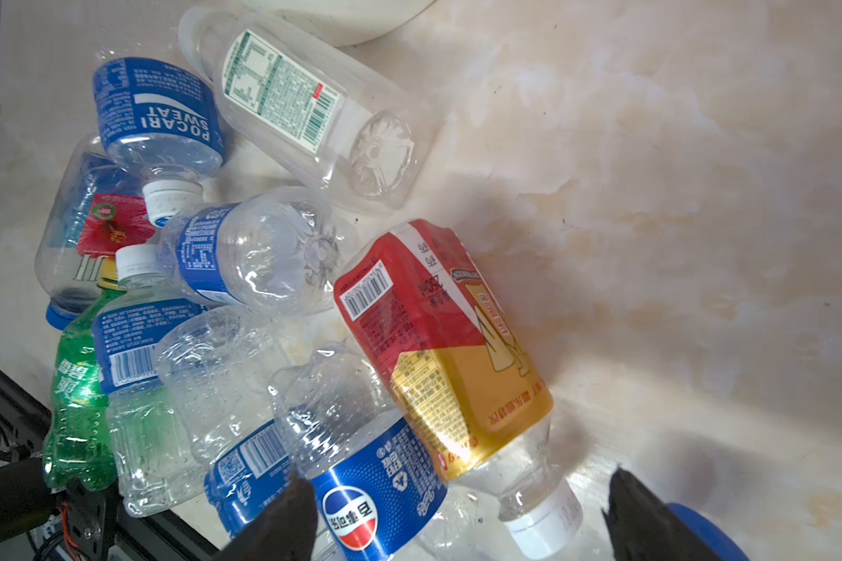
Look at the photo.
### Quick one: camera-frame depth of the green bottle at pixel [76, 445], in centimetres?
25.4 cm.

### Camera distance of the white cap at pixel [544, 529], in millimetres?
133 mm.

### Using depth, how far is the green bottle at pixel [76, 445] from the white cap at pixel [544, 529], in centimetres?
33.1 cm.

